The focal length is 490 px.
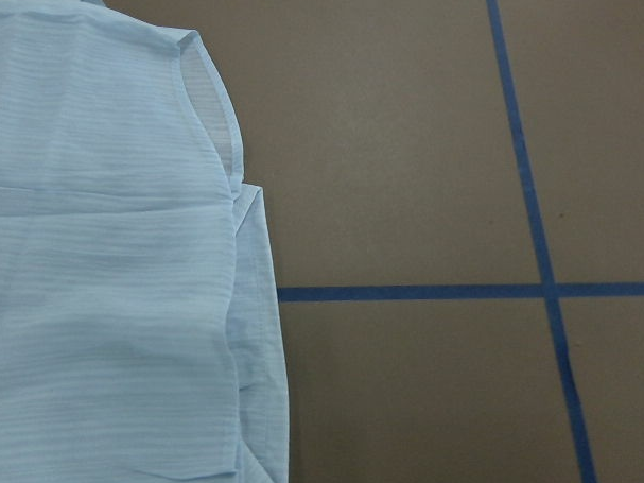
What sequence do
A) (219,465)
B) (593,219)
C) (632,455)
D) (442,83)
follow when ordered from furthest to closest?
(442,83) > (593,219) > (632,455) > (219,465)

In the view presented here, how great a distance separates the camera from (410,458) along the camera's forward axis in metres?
0.297

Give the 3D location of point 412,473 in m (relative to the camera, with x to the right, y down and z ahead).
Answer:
(0.054, 0.138, 0.294)

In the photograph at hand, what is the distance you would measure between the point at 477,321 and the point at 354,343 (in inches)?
3.36

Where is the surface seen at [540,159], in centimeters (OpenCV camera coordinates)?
(16.9, -6.3, 38.1)

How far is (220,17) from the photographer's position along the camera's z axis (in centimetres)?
40.6

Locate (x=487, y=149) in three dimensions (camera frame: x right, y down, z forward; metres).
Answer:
(0.128, -0.072, 0.381)

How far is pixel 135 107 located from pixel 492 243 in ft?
0.929

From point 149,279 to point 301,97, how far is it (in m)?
0.181

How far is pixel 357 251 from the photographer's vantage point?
13.43 inches

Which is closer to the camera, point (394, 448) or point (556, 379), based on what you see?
point (394, 448)

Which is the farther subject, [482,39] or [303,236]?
[482,39]

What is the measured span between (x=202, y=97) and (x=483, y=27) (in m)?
0.249

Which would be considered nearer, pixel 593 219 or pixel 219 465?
pixel 219 465

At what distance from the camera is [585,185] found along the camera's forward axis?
37.6 cm

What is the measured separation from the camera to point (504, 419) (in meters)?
0.310

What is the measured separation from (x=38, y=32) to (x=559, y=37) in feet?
1.418

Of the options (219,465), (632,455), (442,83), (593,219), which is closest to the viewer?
(219,465)

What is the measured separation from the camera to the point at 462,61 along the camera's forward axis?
1.345 feet

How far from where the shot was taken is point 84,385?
29.1 centimetres

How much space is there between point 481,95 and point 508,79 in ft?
0.101

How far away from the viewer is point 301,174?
35.9cm

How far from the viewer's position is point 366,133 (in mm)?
377
